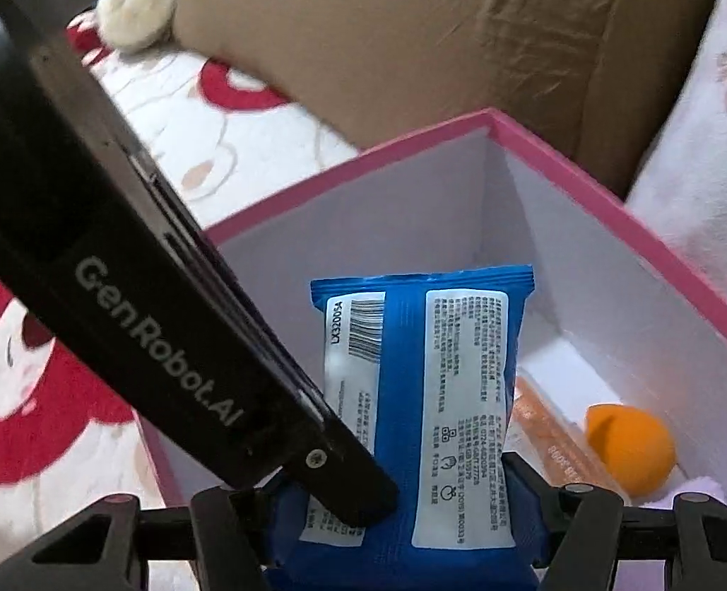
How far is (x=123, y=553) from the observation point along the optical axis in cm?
6.8

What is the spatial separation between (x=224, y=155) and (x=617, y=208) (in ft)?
1.110

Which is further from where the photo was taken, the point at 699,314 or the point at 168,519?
the point at 699,314

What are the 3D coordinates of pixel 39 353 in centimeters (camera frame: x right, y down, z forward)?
(-23.2, 3.6, 32.4)

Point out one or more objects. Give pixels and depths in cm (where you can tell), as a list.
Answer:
- brown cushion [479, 12]: 23.4 cm
- bear-print blanket [54, 351]
- orange sponge [631, 447]: 20.6 cm
- orange sachet [550, 433]: 21.7 cm
- blue packet [400, 422]: 13.9 cm

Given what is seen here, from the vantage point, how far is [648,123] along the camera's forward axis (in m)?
0.234

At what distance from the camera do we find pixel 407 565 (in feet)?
0.369

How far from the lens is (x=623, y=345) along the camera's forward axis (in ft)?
0.754

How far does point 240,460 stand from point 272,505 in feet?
0.101

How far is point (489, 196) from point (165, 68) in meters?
0.492

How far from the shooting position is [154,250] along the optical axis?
6.0 centimetres

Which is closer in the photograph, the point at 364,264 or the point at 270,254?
the point at 270,254

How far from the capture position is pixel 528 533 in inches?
3.91

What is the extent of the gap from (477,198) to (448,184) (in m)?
0.028

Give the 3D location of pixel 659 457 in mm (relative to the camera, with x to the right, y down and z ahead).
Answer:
(132, 70, 200)

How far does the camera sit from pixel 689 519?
72 mm

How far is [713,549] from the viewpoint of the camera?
67 millimetres

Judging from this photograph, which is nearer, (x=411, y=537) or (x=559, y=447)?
(x=411, y=537)
